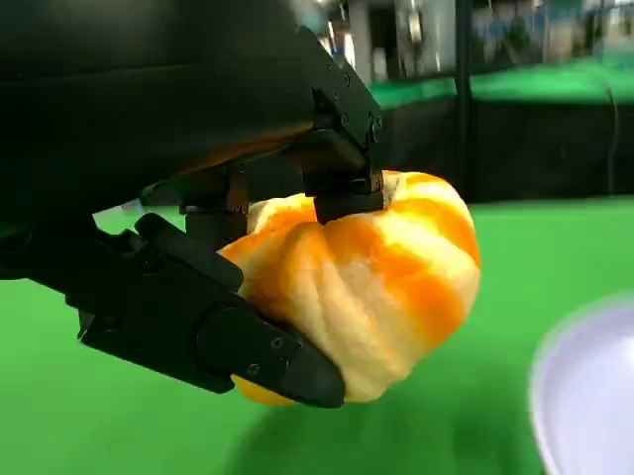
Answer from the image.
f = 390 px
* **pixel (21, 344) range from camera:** 28.8 cm
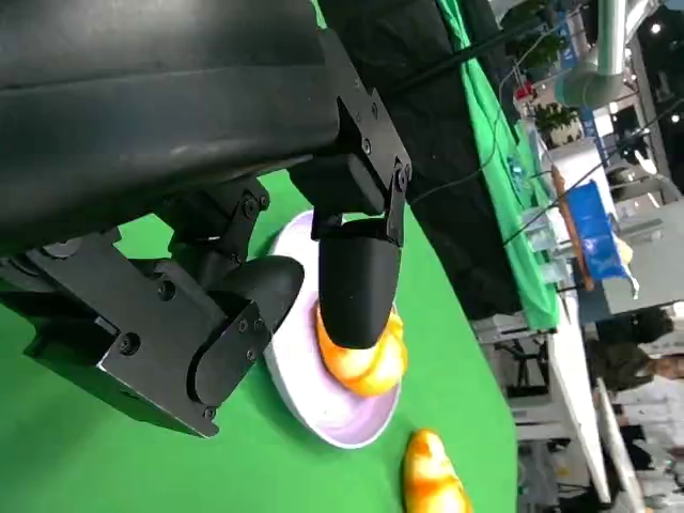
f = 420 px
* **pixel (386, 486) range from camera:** 36.9 cm
